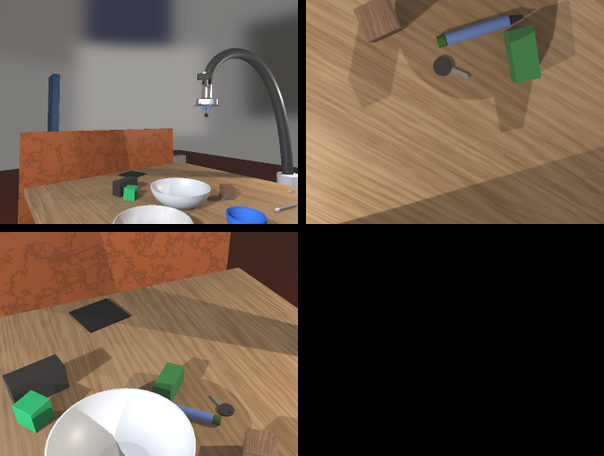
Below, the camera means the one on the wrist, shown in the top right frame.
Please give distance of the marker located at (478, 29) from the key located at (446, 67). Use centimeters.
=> My estimate is 6.3 cm.
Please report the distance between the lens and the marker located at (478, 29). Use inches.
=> About 16.0 in from the camera.
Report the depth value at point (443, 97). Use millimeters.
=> Maybe 437 mm.
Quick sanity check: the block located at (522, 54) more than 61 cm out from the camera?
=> no
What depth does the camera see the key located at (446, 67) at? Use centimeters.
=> Its depth is about 42.6 cm.
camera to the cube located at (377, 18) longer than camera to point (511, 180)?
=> no
